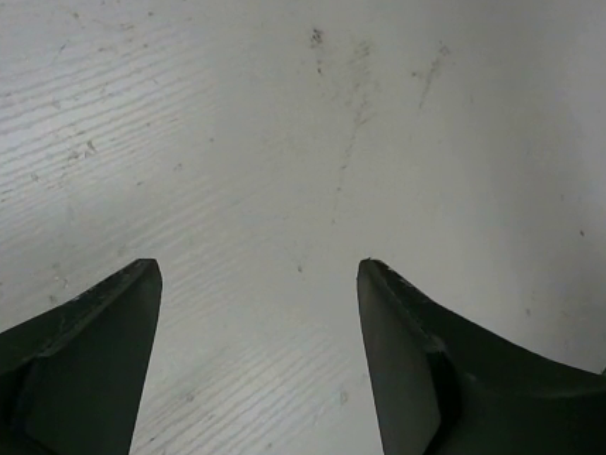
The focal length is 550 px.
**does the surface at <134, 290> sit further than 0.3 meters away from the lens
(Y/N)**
N

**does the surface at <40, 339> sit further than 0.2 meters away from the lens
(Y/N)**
N

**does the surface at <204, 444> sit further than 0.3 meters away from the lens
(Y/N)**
N

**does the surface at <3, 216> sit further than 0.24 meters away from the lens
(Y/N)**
N

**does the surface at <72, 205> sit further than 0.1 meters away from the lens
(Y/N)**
Y

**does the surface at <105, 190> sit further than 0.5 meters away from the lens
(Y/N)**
N

